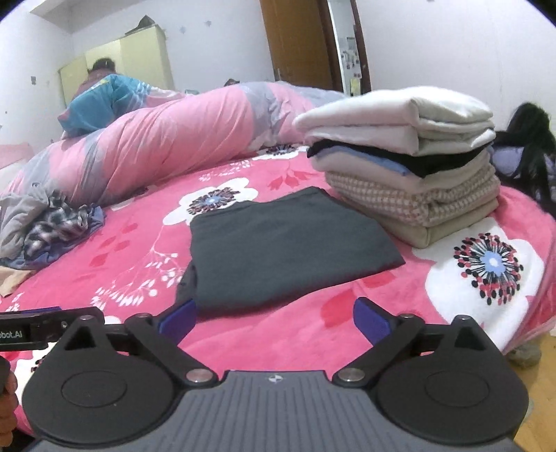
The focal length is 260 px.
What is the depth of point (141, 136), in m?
0.70
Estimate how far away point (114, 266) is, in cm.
44.5
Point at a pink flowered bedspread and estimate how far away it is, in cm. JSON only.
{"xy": [128, 269], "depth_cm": 42.2}
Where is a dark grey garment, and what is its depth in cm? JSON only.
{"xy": [255, 255], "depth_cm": 34.0}
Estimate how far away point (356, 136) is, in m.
0.30
